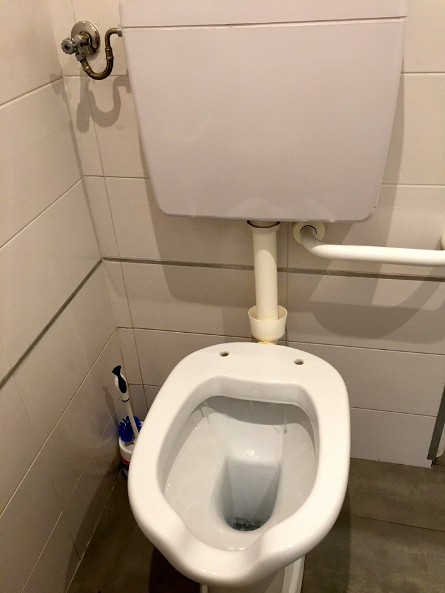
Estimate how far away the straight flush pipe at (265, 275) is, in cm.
102.3
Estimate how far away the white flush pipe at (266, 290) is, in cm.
102.3
